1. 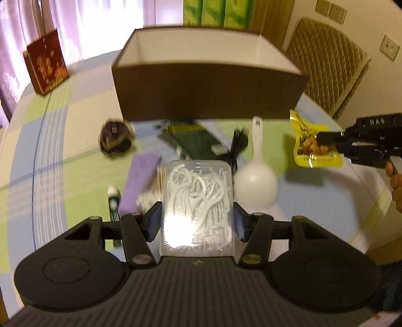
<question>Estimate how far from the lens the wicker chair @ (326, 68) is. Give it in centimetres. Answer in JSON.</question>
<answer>{"answer_cm": 61.7}</answer>
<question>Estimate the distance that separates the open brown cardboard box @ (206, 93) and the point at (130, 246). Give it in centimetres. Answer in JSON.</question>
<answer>{"answer_cm": 26.3}</answer>
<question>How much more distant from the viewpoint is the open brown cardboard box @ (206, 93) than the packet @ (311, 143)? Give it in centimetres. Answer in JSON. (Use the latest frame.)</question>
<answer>{"answer_cm": 6.5}</answer>
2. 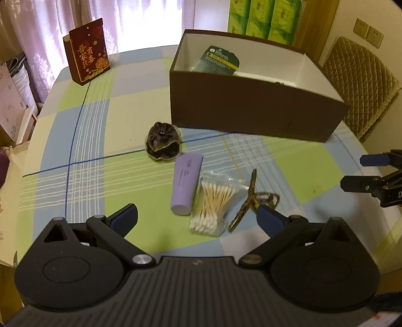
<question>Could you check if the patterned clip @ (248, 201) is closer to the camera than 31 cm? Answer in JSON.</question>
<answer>{"answer": true}</answer>
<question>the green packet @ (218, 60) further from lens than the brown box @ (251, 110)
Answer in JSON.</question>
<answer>{"answer": true}</answer>
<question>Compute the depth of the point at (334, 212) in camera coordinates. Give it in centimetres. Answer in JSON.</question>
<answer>{"answer_cm": 24.8}</answer>
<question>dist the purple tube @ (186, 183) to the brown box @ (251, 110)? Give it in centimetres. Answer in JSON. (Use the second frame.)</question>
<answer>{"answer_cm": 15.8}</answer>
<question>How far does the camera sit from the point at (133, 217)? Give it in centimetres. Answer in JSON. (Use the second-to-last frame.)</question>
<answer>{"answer_cm": 9.5}</answer>
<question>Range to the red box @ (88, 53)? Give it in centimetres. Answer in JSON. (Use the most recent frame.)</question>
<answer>{"answer_cm": 35.4}</answer>
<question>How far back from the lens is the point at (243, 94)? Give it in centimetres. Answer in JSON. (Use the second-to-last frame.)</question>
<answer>{"answer_cm": 29.3}</answer>
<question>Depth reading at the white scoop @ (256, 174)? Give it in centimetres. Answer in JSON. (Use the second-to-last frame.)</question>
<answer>{"answer_cm": 23.9}</answer>
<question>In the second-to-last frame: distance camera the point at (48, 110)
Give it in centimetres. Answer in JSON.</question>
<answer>{"answer_cm": 33.0}</answer>
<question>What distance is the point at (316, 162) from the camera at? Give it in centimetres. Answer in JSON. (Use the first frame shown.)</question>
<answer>{"answer_cm": 21.0}</answer>
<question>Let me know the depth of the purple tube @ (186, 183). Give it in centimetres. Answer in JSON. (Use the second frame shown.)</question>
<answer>{"answer_cm": 24.8}</answer>
